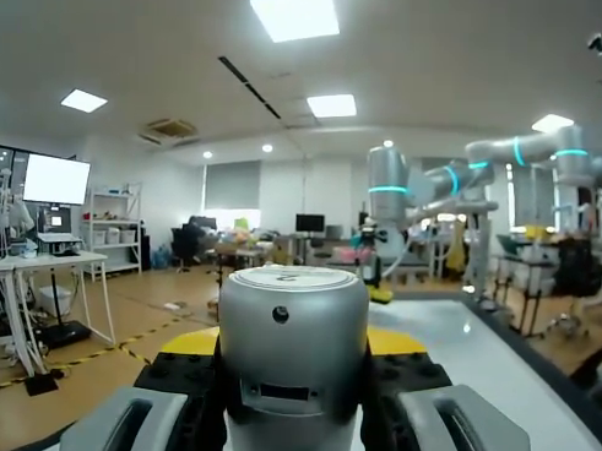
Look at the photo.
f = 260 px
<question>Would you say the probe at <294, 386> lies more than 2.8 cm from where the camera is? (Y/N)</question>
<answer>Y</answer>
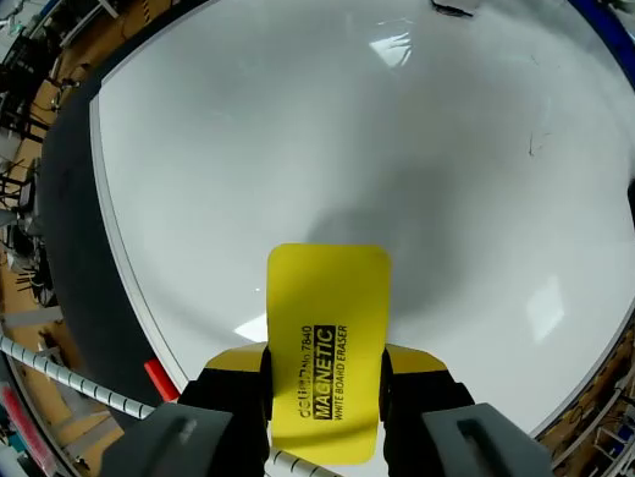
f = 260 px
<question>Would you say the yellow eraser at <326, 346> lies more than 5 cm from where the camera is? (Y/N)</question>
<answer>Y</answer>
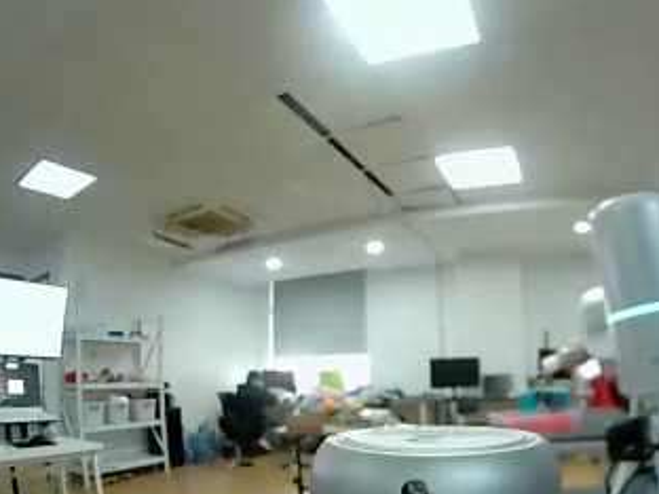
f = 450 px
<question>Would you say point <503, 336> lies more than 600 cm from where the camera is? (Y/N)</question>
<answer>N</answer>
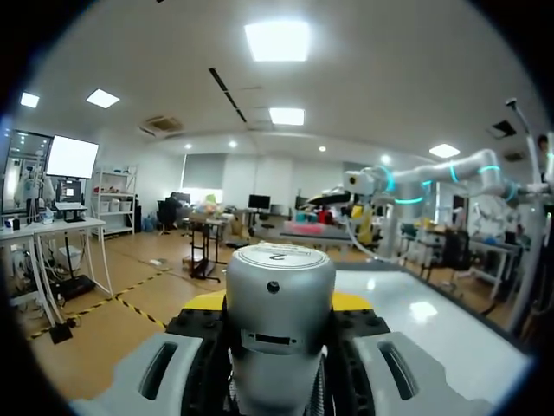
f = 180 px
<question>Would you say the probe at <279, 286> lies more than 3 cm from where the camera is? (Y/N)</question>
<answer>Y</answer>
